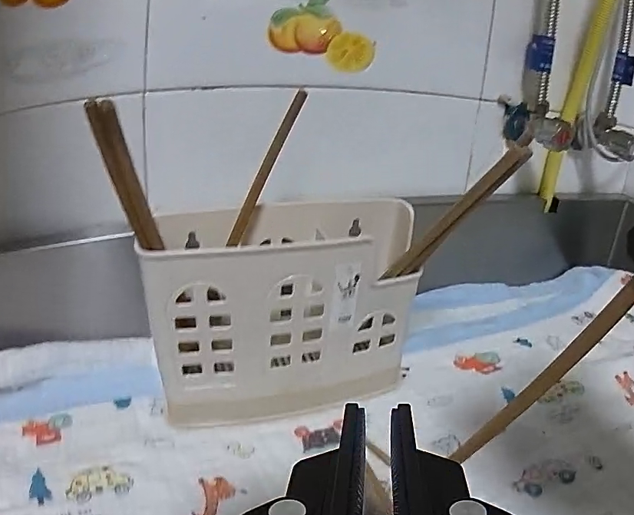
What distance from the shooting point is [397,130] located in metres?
0.45

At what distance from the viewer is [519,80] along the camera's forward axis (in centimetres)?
46.9

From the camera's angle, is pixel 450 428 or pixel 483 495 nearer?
pixel 483 495

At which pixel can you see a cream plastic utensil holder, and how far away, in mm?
(282, 325), 307 mm

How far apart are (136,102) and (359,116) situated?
0.20 metres

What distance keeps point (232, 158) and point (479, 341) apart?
29.1 centimetres

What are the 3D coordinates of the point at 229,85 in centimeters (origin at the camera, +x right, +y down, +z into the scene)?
(-7.5, -14.2, 37.1)

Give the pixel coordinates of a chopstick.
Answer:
[378, 513]

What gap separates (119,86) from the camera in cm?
33.6

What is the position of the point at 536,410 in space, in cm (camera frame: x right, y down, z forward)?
(18.1, 12.7, 35.0)

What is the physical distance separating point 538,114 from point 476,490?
0.38m

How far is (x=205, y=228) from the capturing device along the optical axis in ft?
1.07

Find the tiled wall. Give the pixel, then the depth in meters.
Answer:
(221,33), 0.348 meters

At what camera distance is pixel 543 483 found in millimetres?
279

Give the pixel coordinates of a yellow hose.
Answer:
(594, 30)

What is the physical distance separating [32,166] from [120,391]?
196mm

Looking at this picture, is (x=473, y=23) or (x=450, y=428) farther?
(x=473, y=23)

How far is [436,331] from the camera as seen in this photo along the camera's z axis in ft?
1.49

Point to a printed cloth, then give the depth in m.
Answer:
[67,493], 0.257 m

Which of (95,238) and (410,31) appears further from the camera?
(410,31)

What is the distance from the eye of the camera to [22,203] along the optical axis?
338 mm

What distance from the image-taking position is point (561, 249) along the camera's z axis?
576 mm
